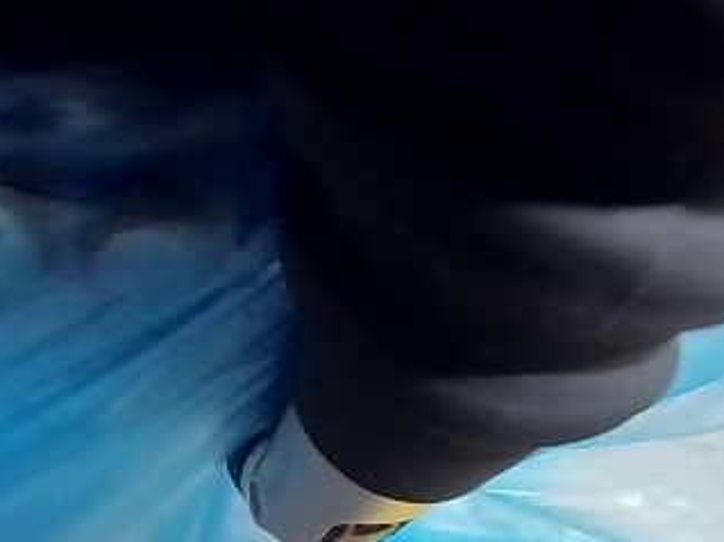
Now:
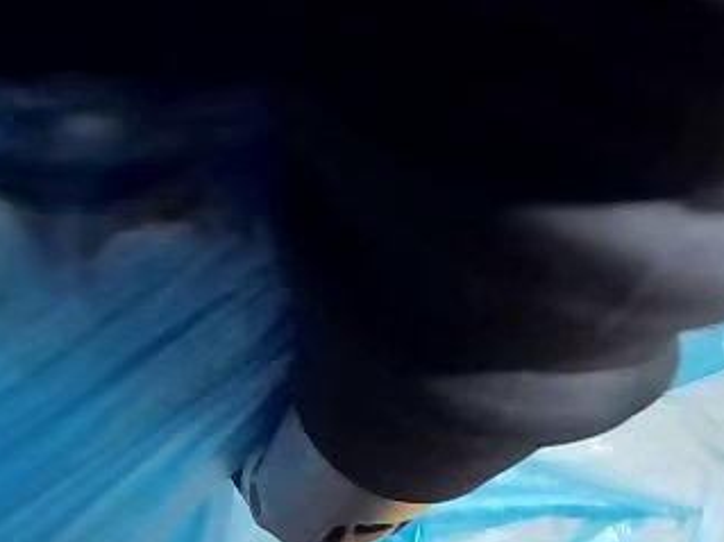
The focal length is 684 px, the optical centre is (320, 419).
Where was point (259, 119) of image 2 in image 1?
on the gripper
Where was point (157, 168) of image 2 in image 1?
on the gripper
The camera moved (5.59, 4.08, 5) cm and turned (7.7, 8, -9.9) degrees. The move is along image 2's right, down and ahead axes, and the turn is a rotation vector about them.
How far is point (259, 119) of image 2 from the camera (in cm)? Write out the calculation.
Same point in image 1: it moves with the camera, so can't triangulate
Depth ≈ 7.3 cm
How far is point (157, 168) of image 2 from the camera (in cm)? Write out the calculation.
Same point in image 1: it moves with the camera, so can't triangulate
Depth ≈ 8.0 cm
